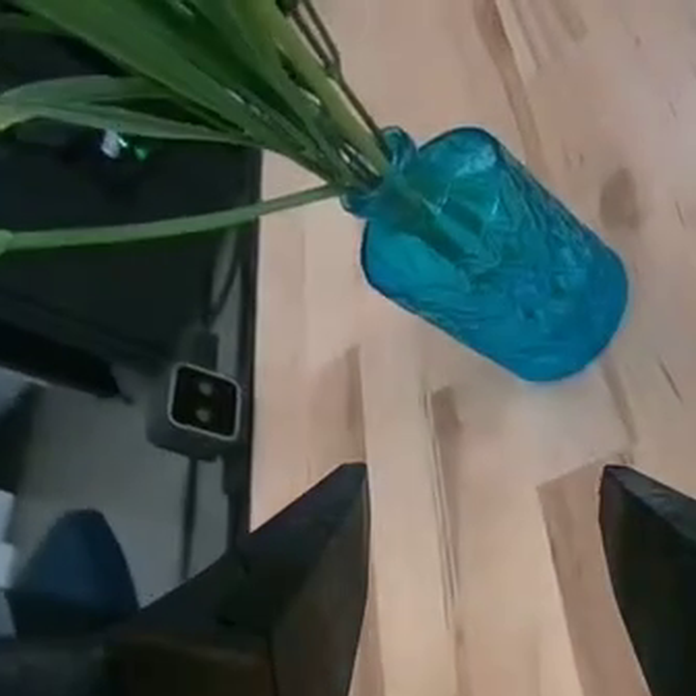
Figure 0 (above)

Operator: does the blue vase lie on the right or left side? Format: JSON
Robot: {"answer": "right"}
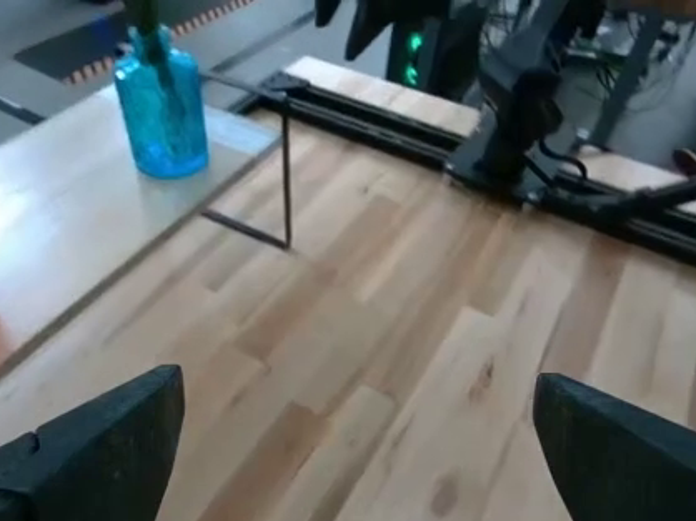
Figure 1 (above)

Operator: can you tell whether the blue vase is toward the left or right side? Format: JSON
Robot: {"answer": "left"}
